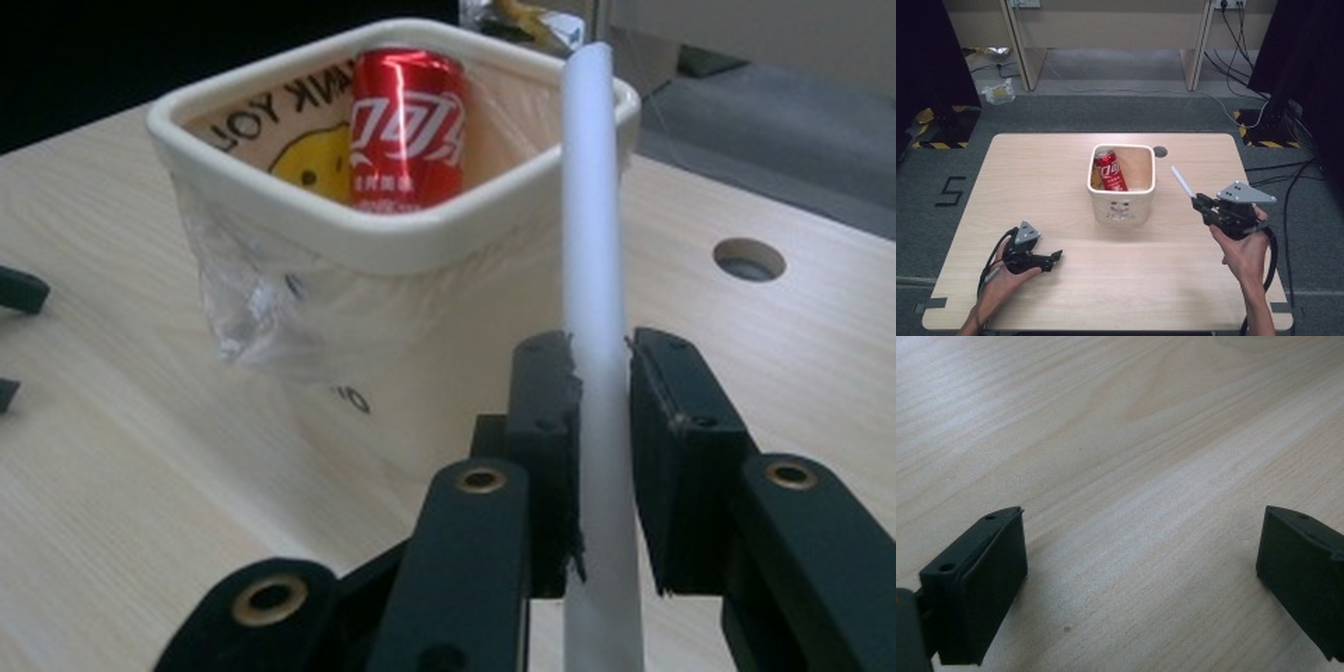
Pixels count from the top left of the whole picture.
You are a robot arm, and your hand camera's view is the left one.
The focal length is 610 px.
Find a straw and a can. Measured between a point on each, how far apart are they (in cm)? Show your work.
Straw: at (594, 301), depth ≈ 10.7 cm
Can: at (407, 130), depth ≈ 28.3 cm
Offset across the image ≈ 11.6 cm
Depth offset = 28.3 − 10.7 = 17.6 cm
Total distance = √(offset across the image² + depth offset²) = √(11.6² + 17.6²) = 21.1 cm
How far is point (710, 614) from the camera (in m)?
0.25
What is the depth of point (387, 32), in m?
0.31
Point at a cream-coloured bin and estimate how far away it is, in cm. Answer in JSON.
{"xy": [370, 245], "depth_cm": 18.1}
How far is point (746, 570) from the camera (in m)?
0.07
